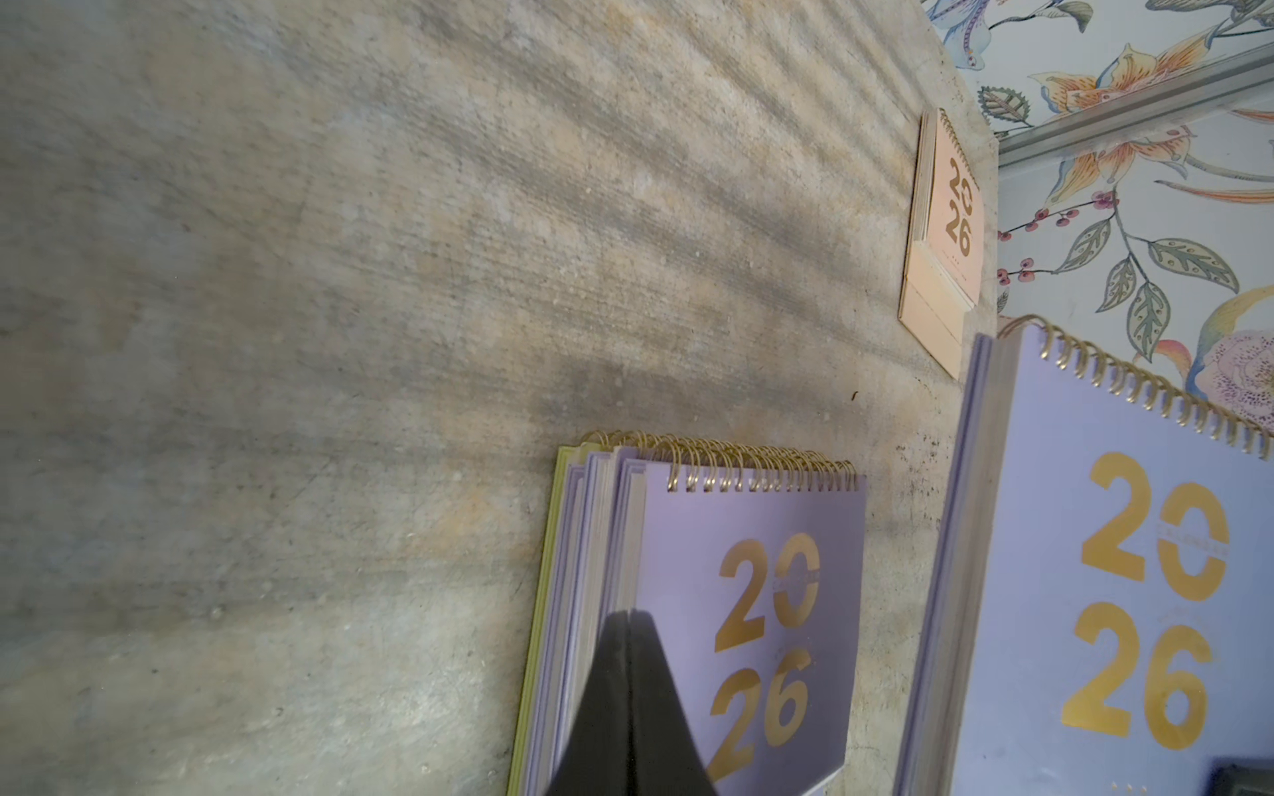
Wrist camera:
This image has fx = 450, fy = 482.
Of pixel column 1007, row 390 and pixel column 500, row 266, pixel column 500, row 266 is lower.
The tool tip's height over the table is 8.4 cm.
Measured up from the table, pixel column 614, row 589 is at 4.5 cm.
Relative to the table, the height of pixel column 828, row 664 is 5.6 cm.
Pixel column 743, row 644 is 5.5 cm above the table.
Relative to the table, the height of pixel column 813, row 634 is 5.6 cm.
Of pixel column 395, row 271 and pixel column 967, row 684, pixel column 395, row 271 is lower.
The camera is 15.9 cm above the table.
